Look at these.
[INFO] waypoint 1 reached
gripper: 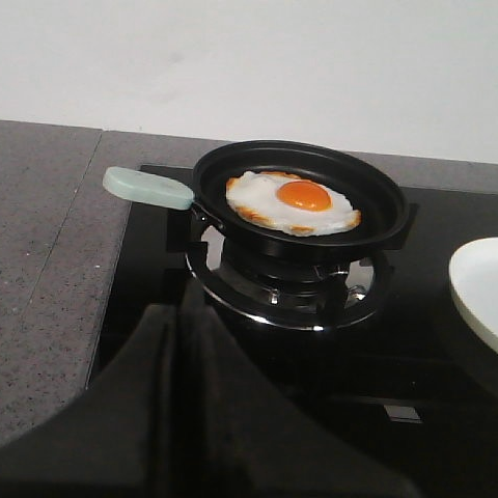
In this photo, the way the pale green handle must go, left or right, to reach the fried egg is right.
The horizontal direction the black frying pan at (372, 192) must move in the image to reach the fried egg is left.
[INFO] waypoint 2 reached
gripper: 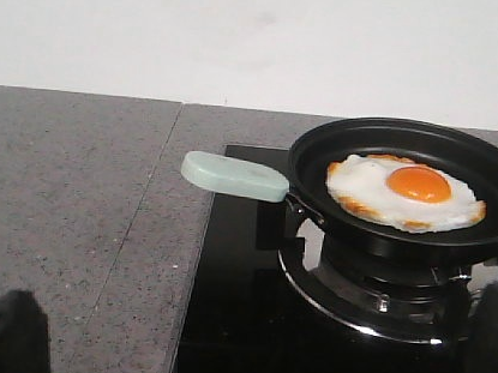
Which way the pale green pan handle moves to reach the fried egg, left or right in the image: right.
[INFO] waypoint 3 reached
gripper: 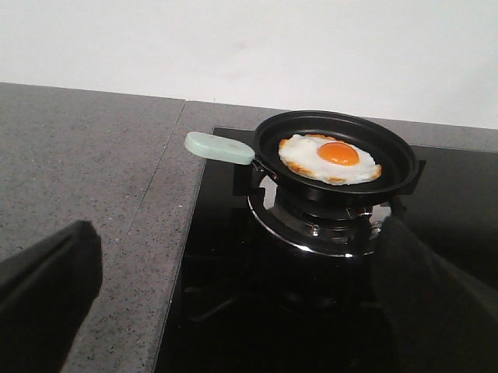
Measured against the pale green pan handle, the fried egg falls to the right in the image.
